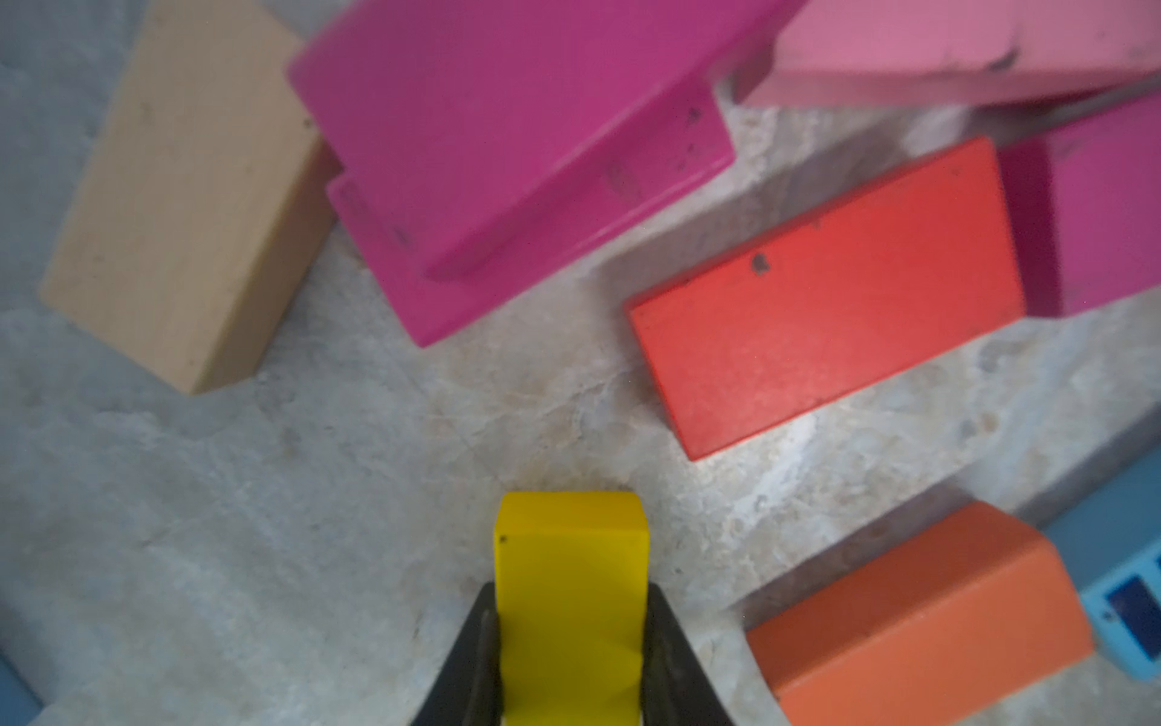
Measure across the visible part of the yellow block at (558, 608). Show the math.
Real span ≈ 2.9 cm
Opposite edges: (497, 608), (645, 608)
Apparent span = 645 - 497 = 148 px
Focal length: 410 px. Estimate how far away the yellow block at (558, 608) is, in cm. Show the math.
Depth = focal length * real span / apparent span = 410 * 2.9 / 148 = 8.0 cm
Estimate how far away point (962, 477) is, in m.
0.090
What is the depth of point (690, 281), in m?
0.067
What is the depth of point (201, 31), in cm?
6.1
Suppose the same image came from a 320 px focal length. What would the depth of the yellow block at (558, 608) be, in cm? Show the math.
Depth = focal length * real span / apparent span = 320 * 2.9 / 148 = 6.3 cm
